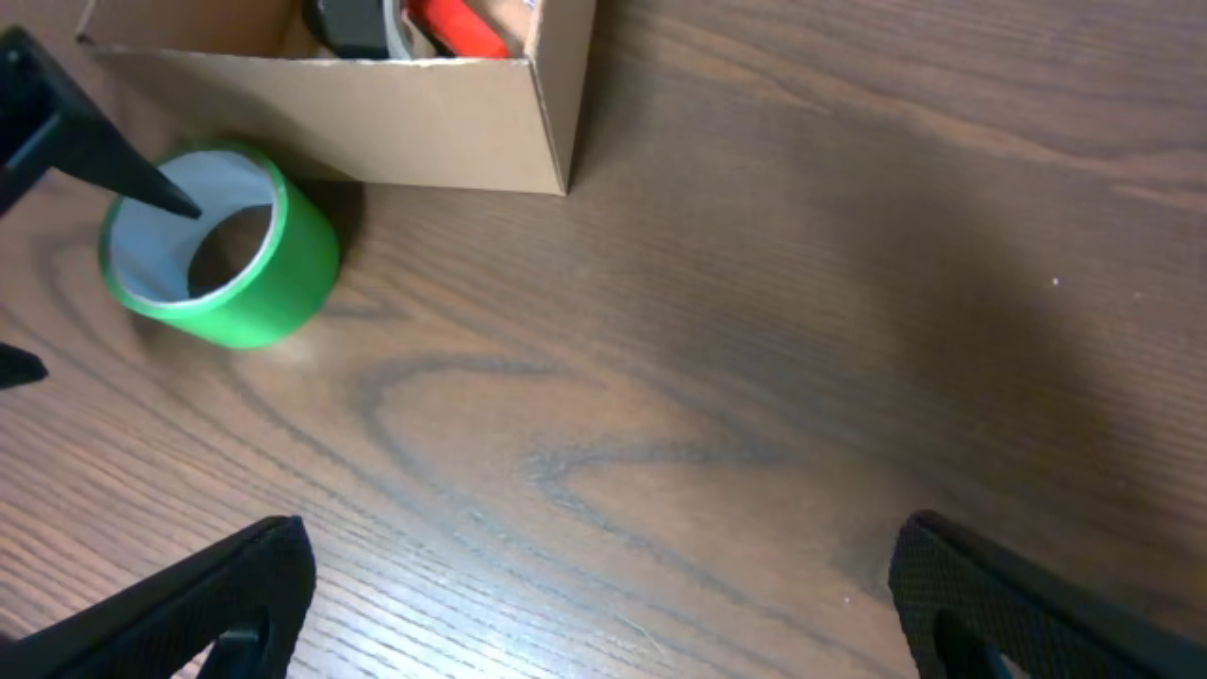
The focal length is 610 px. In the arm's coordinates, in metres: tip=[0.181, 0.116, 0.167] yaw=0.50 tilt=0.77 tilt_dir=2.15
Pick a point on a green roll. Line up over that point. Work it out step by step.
Green roll: at (246, 314)
Going straight down, the gripper lands at: (630, 553)
Error right in the picture ≈ -0.172 m
Error up in the picture ≈ 0.101 m
Picture right, in the arm's axes = (cos(yaw), sin(yaw)) = (cos(0.50), sin(0.50)) = (0.878, 0.479)
Picture up, in the arm's axes = (-sin(yaw), cos(yaw)) = (-0.479, 0.878)
Move = error right * picture right + error up * picture up = -0.172 * (0.878, 0.479) + 0.101 * (-0.479, 0.878) = (-0.199, 0.006) m
Target = tip + move = (0.181, 0.116) + (-0.199, 0.006) = (-0.018, 0.122) m
Distance to move = sqrt((-0.199)^2 + 0.006^2) = 0.199 m
Already lined up (within 0.02 m)? 0.199 >= 0.02, so no
